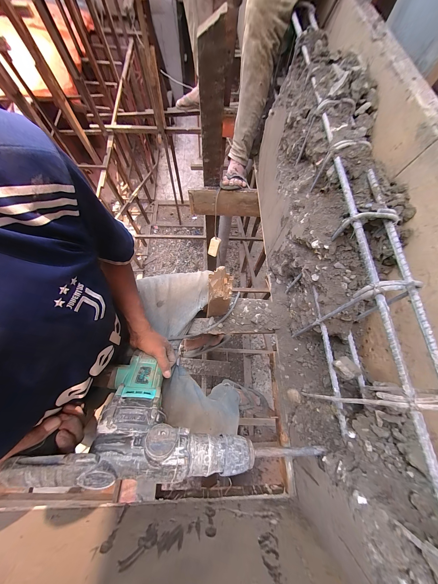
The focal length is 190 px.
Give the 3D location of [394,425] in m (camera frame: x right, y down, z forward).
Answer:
(0.320, 0.243, 0.347)

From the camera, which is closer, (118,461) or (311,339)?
(118,461)

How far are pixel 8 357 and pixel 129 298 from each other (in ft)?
0.86

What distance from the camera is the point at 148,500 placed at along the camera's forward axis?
1.523 ft

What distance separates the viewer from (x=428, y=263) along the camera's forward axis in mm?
331

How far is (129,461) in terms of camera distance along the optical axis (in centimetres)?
27.3

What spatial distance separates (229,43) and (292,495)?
5.346ft

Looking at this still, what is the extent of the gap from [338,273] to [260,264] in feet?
7.07

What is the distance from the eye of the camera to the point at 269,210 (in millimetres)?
649

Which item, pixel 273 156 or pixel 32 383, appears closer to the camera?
pixel 32 383

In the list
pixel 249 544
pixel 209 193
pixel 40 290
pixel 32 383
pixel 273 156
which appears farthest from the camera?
pixel 209 193

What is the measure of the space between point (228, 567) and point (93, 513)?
32.1 centimetres

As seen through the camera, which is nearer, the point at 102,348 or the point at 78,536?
the point at 102,348

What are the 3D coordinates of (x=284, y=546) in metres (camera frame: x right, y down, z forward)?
(0.121, 0.469, 0.350)

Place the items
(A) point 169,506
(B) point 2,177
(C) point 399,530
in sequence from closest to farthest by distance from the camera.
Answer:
1. (B) point 2,177
2. (C) point 399,530
3. (A) point 169,506

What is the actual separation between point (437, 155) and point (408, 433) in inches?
19.13

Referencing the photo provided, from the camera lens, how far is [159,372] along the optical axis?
0.41 m

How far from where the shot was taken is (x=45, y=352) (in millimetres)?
199

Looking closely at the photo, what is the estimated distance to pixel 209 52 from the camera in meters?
0.48

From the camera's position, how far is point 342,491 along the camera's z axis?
0.993 ft

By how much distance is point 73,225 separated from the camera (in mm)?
204

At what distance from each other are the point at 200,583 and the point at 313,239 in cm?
61.2

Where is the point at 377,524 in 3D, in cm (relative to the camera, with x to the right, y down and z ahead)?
(21.2, 31.0, 25.4)
